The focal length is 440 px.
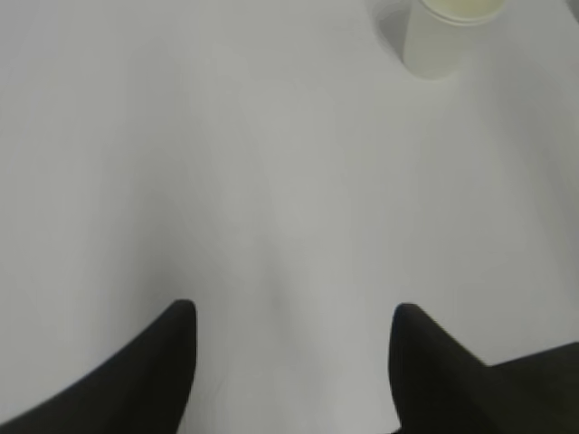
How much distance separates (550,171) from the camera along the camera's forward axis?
1.255 feet

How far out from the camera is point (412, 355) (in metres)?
0.10

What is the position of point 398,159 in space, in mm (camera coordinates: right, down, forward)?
(93, -36, 385)

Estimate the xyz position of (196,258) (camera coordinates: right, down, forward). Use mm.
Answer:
(-74, 45, 349)

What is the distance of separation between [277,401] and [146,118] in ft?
0.85

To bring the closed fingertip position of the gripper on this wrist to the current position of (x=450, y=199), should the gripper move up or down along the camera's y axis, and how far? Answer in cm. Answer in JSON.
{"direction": "up", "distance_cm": 3.3}

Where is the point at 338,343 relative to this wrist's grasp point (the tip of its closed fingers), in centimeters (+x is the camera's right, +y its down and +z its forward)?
(3.3, 7.2, 20.5)

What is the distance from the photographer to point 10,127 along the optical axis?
0.39 metres

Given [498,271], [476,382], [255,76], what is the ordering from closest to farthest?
[476,382]
[498,271]
[255,76]

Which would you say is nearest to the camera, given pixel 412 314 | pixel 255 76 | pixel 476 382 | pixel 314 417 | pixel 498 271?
pixel 476 382

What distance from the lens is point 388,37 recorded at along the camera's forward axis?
43.8 centimetres

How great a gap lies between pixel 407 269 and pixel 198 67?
0.26 metres

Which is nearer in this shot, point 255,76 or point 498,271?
point 498,271

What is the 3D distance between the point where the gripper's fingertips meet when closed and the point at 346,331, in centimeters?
22.1

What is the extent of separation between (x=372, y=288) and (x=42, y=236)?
262 mm

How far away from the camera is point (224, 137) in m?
0.39

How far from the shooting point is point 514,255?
0.35 metres

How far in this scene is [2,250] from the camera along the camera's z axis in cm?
34.8

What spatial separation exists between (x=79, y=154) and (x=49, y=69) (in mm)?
99

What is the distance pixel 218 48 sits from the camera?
43.0 centimetres

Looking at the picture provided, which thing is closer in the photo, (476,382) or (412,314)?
(476,382)

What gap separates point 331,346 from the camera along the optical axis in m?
0.32

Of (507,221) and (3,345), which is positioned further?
(507,221)

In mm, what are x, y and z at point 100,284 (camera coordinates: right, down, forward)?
(-144, 63, 340)

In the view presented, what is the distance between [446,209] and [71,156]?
0.32 meters

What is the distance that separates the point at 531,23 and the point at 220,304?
0.40m

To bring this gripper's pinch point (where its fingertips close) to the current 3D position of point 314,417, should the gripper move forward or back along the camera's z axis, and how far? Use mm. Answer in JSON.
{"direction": "forward", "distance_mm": 186}
